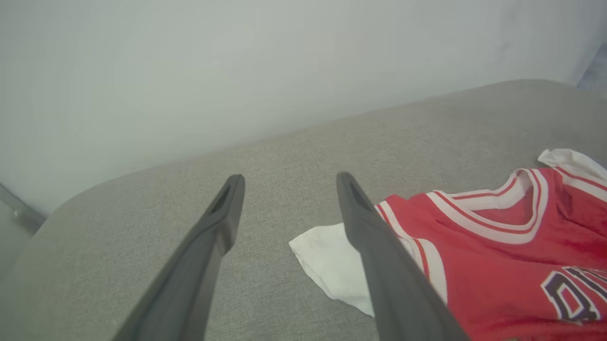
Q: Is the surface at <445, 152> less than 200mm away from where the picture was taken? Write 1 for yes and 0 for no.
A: 0
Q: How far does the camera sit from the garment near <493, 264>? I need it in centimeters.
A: 17.1cm
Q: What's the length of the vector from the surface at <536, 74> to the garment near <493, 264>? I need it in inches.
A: 38.4in
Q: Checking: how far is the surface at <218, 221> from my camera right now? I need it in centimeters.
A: 7.7cm
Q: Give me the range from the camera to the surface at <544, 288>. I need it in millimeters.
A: 150mm
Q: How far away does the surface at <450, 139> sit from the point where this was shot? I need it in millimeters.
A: 360mm
